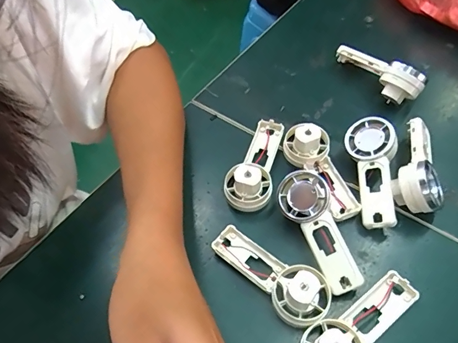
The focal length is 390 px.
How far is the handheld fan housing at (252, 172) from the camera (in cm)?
33.3
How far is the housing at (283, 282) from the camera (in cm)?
27.6
